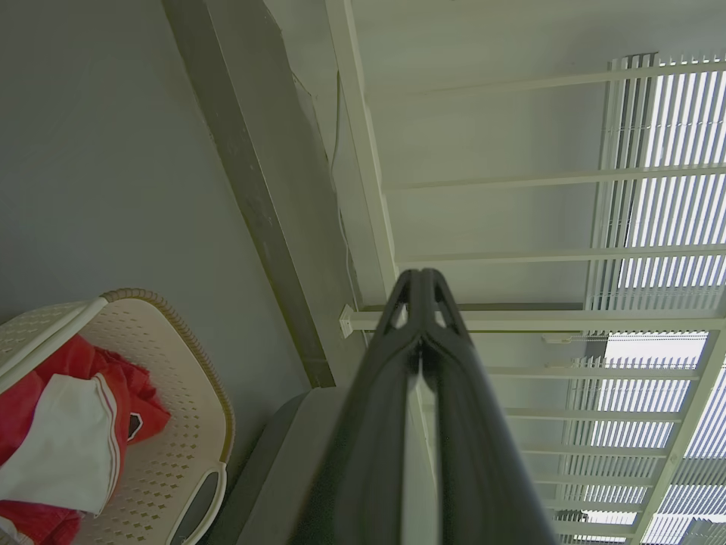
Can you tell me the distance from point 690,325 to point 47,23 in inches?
51.53

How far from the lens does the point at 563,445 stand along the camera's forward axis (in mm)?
1194

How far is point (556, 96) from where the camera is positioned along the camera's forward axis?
80.3cm

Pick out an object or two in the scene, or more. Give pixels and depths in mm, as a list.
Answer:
- basket (172,424): 532 mm

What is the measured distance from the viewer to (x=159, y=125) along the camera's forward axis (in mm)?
595

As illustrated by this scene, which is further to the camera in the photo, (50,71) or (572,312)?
(572,312)

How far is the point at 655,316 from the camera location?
857mm

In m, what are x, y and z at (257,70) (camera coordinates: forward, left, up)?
(0.712, 0.202, 0.388)

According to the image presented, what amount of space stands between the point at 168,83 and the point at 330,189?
48.5 cm

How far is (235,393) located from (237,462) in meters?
0.129

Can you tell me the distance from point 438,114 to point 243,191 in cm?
50.1

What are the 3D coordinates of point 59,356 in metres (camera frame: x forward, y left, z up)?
(0.406, 0.312, -0.087)

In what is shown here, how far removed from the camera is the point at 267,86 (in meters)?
0.747

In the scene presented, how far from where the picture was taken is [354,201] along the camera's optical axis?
3.554 ft

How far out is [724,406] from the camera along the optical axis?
1061mm

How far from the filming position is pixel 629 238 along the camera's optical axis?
0.821 metres

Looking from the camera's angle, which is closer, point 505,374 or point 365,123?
point 365,123

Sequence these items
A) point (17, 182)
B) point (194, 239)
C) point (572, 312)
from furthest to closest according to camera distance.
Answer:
point (572, 312) > point (194, 239) > point (17, 182)
